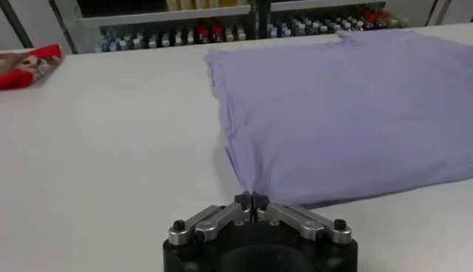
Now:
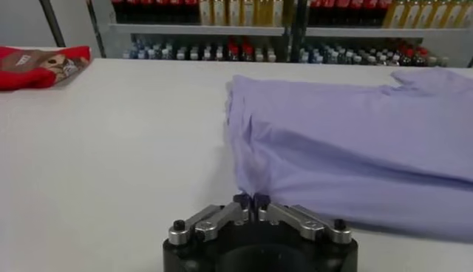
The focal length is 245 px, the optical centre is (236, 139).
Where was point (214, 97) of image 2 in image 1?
[179, 79]
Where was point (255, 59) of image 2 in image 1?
[225, 39]
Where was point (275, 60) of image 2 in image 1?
[245, 38]
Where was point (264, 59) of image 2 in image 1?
[234, 38]
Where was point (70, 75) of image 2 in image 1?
[45, 74]
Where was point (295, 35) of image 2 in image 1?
[261, 12]
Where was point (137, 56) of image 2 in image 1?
[109, 49]
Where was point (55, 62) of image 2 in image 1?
[29, 62]
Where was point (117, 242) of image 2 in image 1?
[107, 194]
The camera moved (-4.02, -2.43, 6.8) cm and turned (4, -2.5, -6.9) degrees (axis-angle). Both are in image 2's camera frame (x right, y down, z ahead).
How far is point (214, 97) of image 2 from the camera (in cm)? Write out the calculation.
Same point in image 1: (179, 79)
Lens distortion: small
Without the rotation = (179, 79) rotated by (-4, 2.5, 6.9) degrees = (197, 92)
Parallax in x = 197 - 214 = -17 px
Pixels from centre = 197 - 236 = -39 px
Depth = (focal length * move right - pixels from centre * move ahead) / parallax = (245 * (-4.02) - (-39) * 6.8) / (-17) = (-984.9 - (-265.2)) / (-17) = -719.7 / (-17) = 42.3 cm
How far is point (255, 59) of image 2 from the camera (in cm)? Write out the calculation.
Same point in image 1: (225, 39)
Lens distortion: small
Without the rotation = (225, 39) rotated by (-4, 2.5, 6.9) degrees = (247, 58)
Parallax in x = 247 - 255 = -8 px, too small to triangulate
Depth by eye ~ 135.9 cm
